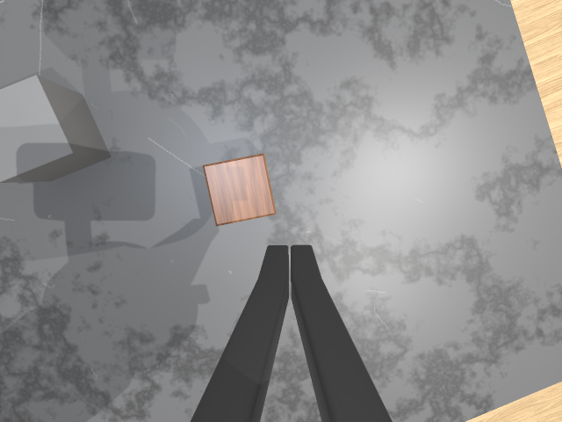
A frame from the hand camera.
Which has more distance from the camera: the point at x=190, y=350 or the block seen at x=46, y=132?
The point at x=190, y=350.
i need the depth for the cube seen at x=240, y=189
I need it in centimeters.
18.8 cm.
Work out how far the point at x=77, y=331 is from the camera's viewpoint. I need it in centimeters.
23.1 cm.
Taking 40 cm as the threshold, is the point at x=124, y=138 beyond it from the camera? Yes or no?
No.
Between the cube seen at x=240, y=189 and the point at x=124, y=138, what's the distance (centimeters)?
9.4 cm.
